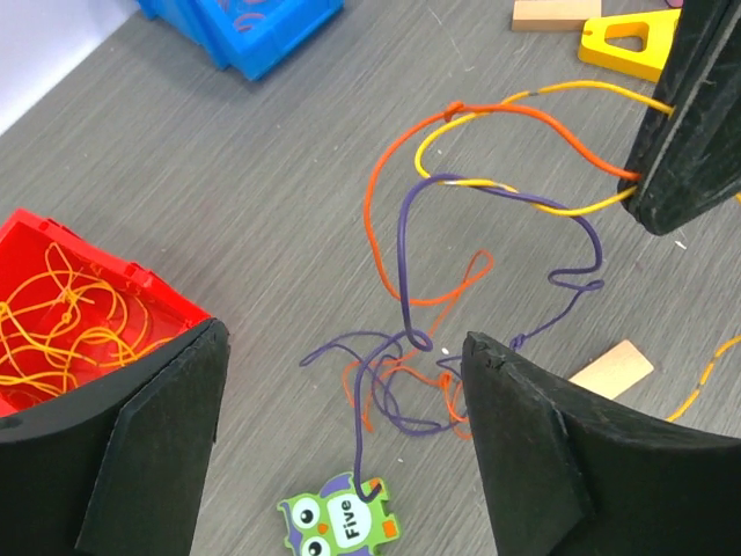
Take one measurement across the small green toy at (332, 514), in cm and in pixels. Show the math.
Actual span ≈ 6.9 cm
Edges: (284, 514), (394, 514)
Apparent span = 394 - 284 = 110 px
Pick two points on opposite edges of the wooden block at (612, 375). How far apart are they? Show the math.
Actual span ≈ 2.4 cm
Edges: (600, 358), (623, 390)
Apparent span = sqrt((623 - 600)^2 + (390 - 358)^2) = 39 px
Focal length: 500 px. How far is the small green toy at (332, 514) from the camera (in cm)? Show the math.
Depth = focal length * actual span / apparent span = 500 * 6.9 / 110 = 31.4 cm
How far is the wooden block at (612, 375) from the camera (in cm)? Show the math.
Depth = focal length * actual span / apparent span = 500 * 2.4 / 39 = 30.8 cm
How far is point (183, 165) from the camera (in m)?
0.468
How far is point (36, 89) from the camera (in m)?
0.549
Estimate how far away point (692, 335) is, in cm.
33.2
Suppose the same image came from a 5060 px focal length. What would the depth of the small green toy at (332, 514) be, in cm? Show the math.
Depth = focal length * actual span / apparent span = 5060 * 6.9 / 110 = 317.4 cm
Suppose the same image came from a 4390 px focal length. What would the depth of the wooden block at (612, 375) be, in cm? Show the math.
Depth = focal length * actual span / apparent span = 4390 * 2.4 / 39 = 270.2 cm
